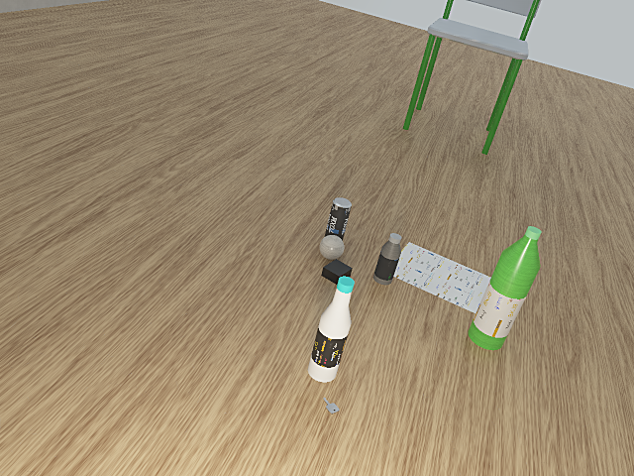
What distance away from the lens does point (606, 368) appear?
1.328m

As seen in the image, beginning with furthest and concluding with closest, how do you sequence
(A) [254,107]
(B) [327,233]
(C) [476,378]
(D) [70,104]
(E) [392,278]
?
(A) [254,107], (D) [70,104], (B) [327,233], (E) [392,278], (C) [476,378]

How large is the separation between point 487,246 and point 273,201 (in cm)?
69.2

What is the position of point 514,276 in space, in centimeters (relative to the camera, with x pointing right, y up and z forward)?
(43.3, -8.4, 119.8)

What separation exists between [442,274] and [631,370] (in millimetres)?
525

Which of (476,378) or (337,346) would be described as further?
(476,378)

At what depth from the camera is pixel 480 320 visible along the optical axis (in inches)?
50.72

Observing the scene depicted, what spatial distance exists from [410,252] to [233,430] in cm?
82.3

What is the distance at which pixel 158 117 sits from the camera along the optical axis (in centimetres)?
210.9

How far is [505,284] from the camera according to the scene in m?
1.216

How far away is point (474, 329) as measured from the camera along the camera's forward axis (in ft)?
4.307

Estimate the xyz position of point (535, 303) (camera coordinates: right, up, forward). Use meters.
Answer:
(0.606, -0.183, 1.514)

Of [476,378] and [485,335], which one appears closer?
[476,378]

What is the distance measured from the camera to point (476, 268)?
161.8cm

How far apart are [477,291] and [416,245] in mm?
242

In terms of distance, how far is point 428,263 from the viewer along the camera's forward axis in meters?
1.588

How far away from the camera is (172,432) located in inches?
37.53
